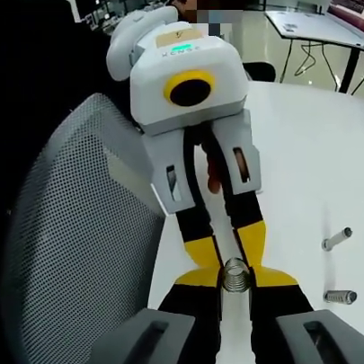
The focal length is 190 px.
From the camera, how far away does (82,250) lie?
188 millimetres

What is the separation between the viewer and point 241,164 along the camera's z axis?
5.20 inches

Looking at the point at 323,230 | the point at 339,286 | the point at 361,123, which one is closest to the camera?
the point at 339,286

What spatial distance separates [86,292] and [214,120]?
229 mm

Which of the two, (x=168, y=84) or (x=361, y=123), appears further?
(x=361, y=123)

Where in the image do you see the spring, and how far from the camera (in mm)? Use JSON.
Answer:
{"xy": [236, 276], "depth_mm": 108}

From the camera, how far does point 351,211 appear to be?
0.19m

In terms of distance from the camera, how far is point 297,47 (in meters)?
1.50

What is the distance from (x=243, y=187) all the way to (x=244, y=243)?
40mm

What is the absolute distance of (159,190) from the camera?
13.6cm

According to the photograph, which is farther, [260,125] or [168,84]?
[260,125]

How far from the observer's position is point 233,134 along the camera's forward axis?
0.13 meters

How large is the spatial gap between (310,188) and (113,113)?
0.29 meters

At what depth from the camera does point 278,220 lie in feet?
0.72

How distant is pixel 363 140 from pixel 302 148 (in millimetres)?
152

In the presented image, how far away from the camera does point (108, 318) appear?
19.3 cm

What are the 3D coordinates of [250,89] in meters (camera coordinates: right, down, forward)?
(0.148, -0.219, 0.388)

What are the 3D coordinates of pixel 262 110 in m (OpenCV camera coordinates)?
(0.156, -0.148, 0.340)
